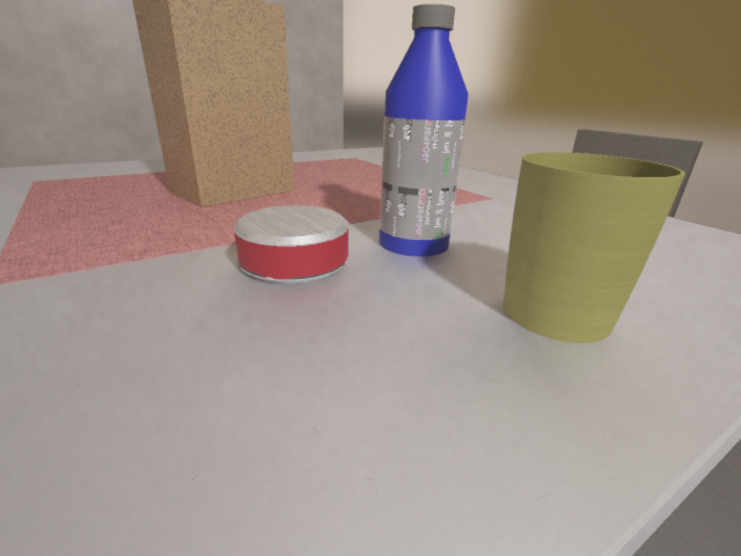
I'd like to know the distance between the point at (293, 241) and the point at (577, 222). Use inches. 7
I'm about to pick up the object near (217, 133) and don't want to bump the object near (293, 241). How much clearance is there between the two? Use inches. 6
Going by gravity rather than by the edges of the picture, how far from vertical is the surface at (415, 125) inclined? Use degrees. 0
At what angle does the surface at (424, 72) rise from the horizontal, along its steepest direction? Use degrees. 62
